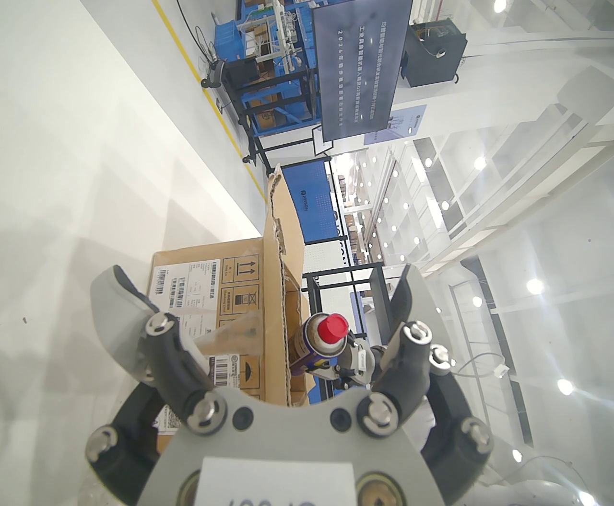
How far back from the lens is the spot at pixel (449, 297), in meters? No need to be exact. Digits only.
5.20
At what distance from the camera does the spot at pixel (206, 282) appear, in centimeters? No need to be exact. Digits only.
28
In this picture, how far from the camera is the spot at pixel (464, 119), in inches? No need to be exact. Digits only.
124
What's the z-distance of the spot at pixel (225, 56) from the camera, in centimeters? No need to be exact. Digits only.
237
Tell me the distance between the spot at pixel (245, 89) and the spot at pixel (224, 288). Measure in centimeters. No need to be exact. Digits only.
279
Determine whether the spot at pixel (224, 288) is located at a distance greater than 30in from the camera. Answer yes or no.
No.
